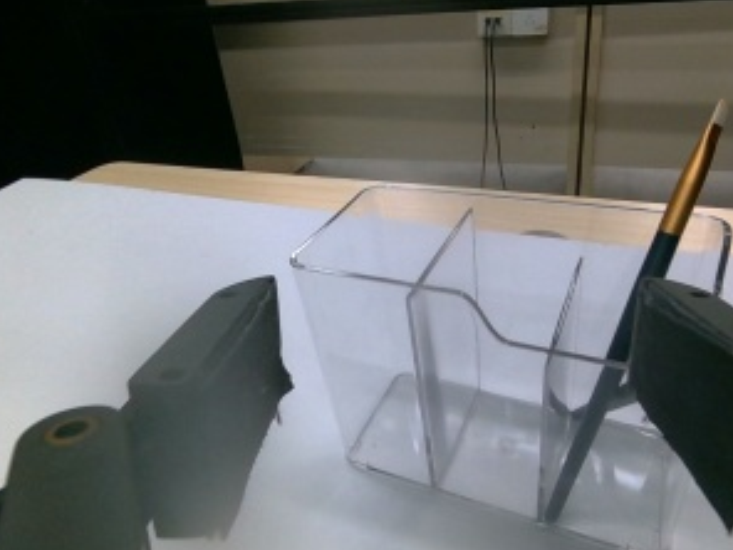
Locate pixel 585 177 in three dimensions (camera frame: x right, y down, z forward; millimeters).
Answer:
(604, -270, 1435)

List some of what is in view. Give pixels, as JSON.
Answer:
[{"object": "clear organizer", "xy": [506, 353]}]

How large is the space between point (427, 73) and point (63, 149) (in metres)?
1.080

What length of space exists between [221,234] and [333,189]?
133mm

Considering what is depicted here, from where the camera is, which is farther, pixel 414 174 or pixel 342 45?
pixel 414 174

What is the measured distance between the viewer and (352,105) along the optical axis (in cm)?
161.0

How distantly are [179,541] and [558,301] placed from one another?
0.558 ft

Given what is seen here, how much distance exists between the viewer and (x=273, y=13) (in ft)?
3.774

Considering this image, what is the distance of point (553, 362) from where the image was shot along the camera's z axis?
0.464ft

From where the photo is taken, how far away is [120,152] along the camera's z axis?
1593mm

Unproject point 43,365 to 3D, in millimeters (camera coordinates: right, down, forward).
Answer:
(-181, 51, 317)

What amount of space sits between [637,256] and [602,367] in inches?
2.26

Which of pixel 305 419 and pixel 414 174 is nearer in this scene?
pixel 305 419

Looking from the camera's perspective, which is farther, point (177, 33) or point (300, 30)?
point (300, 30)

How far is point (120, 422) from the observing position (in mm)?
66

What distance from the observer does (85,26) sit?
4.634 feet

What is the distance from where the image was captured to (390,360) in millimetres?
178

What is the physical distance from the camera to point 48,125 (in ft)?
5.301
